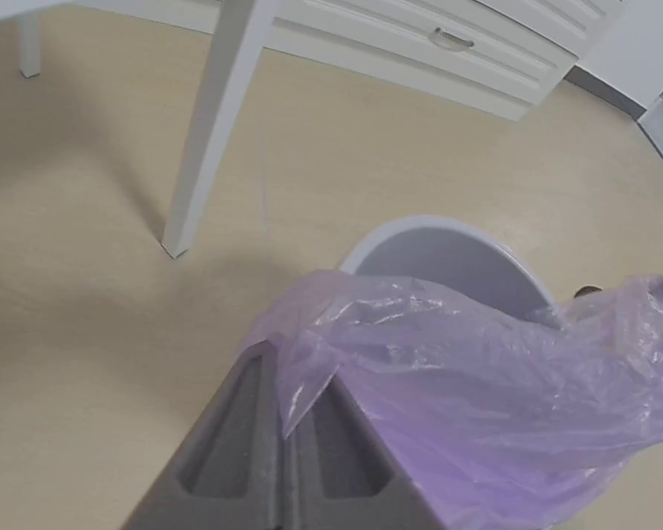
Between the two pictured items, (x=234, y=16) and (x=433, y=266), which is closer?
(x=234, y=16)

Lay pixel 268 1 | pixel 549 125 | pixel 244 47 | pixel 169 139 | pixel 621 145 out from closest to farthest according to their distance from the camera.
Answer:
pixel 268 1 < pixel 244 47 < pixel 169 139 < pixel 549 125 < pixel 621 145

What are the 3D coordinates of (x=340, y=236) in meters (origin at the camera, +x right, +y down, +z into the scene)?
(0.013, -0.040, 0.560)

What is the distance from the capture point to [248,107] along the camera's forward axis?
0.598 m

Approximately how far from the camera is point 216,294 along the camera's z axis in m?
0.439

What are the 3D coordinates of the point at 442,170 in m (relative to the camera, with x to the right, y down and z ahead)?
(0.225, -0.181, 0.751)

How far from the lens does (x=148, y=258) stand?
1.365 feet

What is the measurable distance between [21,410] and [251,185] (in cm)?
39.0

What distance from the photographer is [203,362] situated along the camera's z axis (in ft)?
1.316

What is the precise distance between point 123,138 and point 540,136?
3.746 feet

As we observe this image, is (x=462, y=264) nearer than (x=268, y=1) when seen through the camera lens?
No

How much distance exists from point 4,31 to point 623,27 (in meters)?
2.297

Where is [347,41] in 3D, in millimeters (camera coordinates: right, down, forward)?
(43, -458, 711)

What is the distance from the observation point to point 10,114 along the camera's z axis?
385mm

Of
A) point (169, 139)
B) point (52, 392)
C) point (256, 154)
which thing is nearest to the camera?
point (52, 392)

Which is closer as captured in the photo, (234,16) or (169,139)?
(234,16)

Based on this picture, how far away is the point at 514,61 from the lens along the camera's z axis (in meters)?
0.812

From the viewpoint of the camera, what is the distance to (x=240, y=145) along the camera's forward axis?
1.814 ft

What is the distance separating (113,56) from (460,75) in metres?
0.767

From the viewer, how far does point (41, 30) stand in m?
0.457

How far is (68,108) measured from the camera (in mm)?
434

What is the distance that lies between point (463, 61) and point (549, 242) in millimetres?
450

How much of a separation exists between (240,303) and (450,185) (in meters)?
0.487
